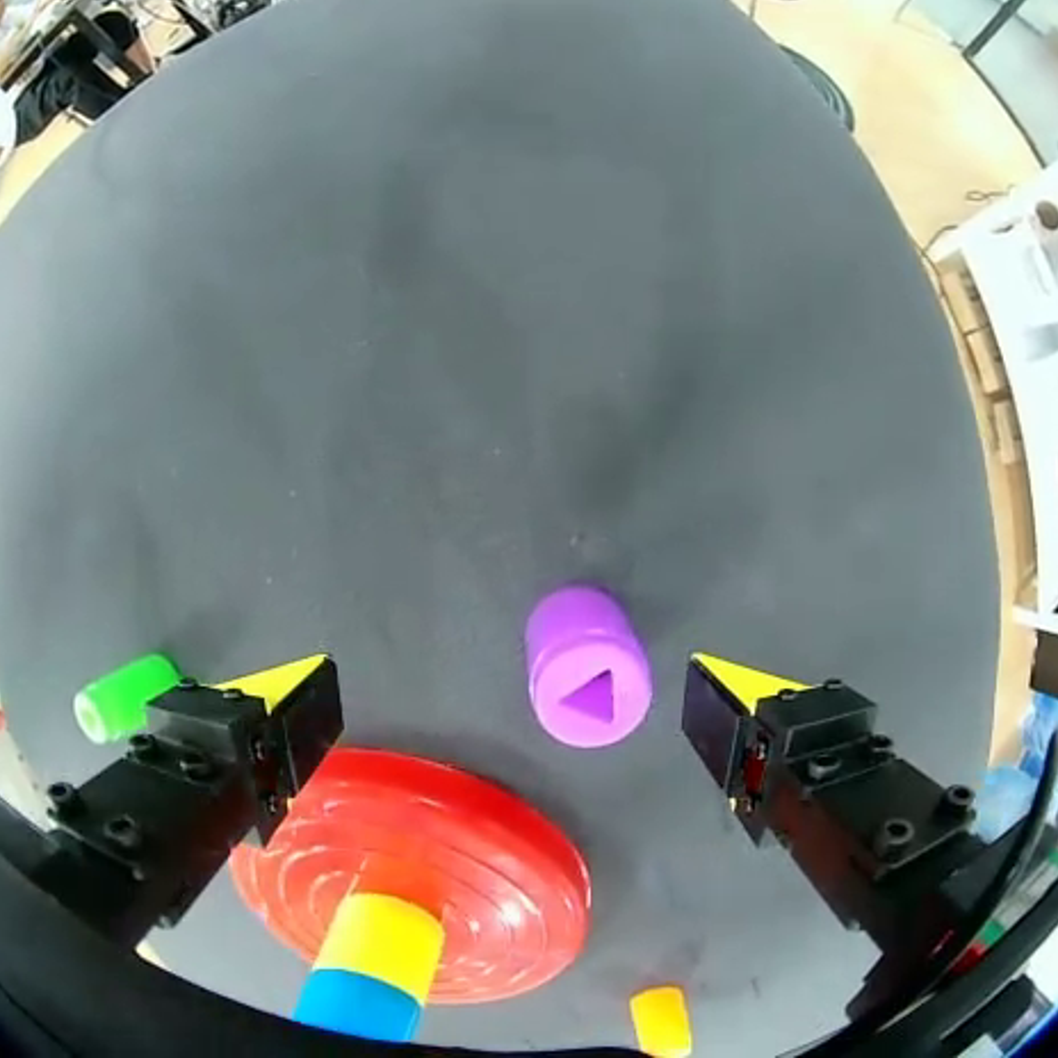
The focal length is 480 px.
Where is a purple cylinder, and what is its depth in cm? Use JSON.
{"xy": [589, 671], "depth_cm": 10.8}
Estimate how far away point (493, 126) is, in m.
0.157
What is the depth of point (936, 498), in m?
0.151
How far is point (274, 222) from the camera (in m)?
0.161
